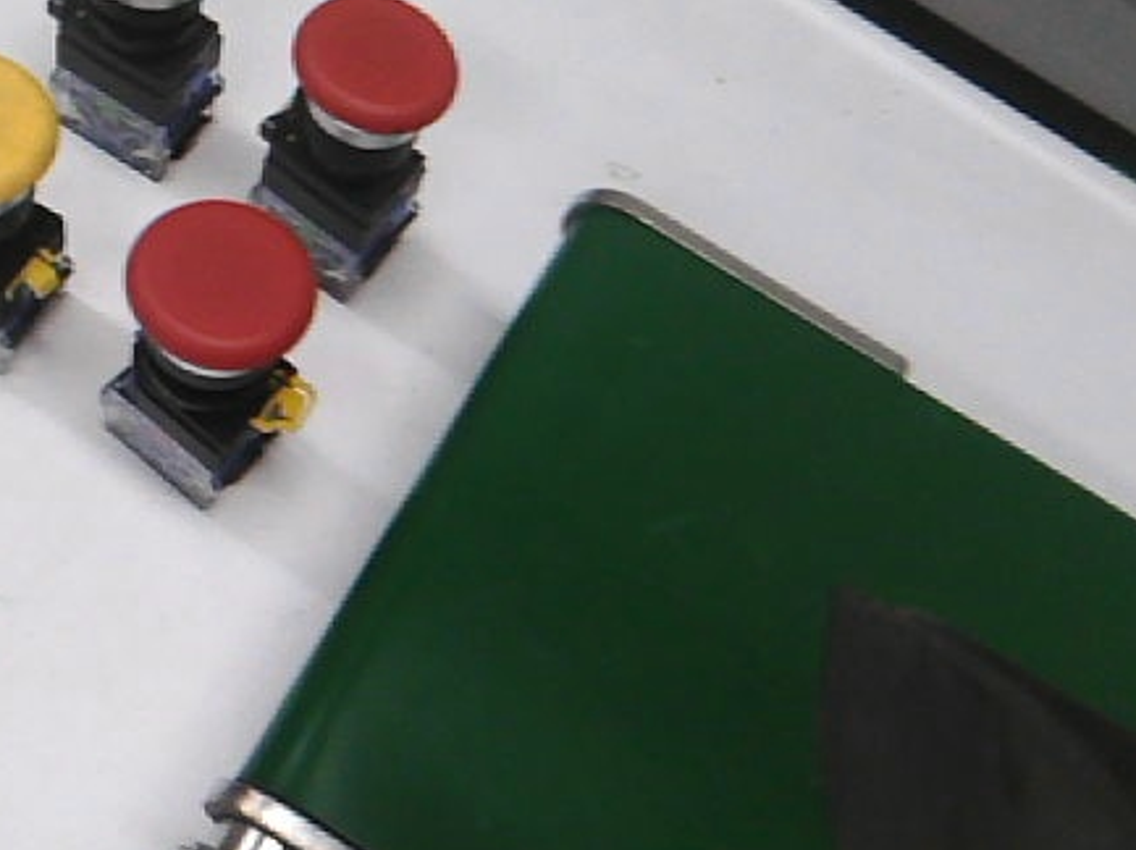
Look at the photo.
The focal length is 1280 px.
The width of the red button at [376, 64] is 1.4 inches.
